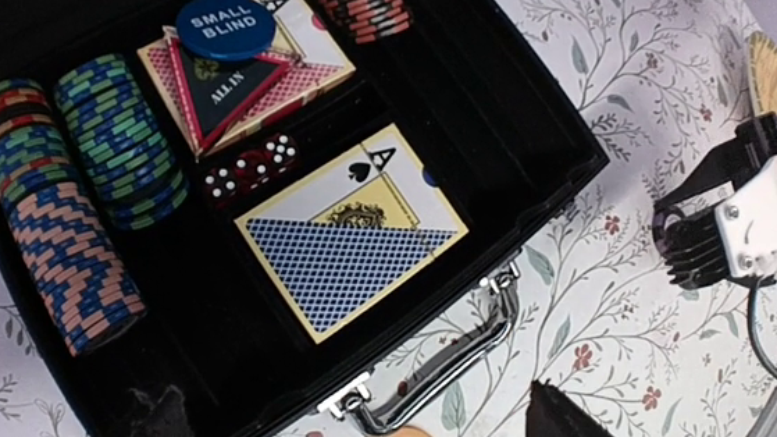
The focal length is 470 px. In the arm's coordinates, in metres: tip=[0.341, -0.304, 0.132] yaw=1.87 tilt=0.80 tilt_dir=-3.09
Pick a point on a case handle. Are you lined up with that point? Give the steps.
Case handle: pixel (448, 365)
Going straight down, the gripper lands at: (299, 372)
Gap right in the picture: about 0.076 m
Gap up in the picture: about 0.000 m
Picture right, in the arm's axes = (cos(yaw), sin(yaw)) = (cos(1.87), sin(1.87)) = (-0.295, 0.956)
Picture up, in the arm's axes = (-sin(yaw), cos(yaw)) = (-0.956, -0.295)
Move = gap right * picture right + gap up * picture up = 0.076 * (-0.295, 0.956) + 0.000 * (-0.956, -0.295) = (-0.022, 0.073) m
New position = tip + move = (0.341, -0.304) + (-0.022, 0.073) = (0.319, -0.231) m
Distance to move = sqrt((-0.022)^2 + 0.073^2) = 0.076 m
Lined up (within 0.02 m)? 0.076 >= 0.02, so no
